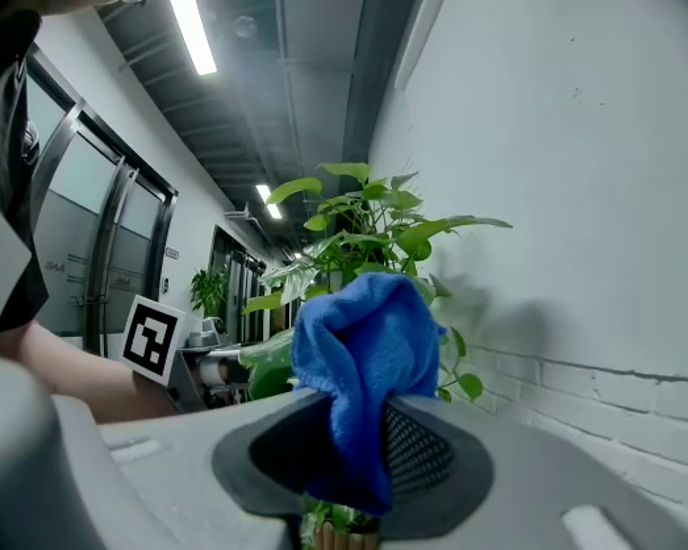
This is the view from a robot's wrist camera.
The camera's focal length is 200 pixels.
Going straight from the spot at x=329, y=359 to the blue cloth near x=362, y=350 covers 2 centimetres.
The spot at x=305, y=165 appears at a camera distance of 250 centimetres.
The blue cloth near x=362, y=350 is at a depth of 10 centimetres.
As for the spot at x=288, y=154 and the spot at x=354, y=440, the farther away is the spot at x=288, y=154.
The depth of the spot at x=451, y=192 is 68 centimetres.
From where the picture was taken, the spot at x=361, y=303 is about 10 centimetres away.
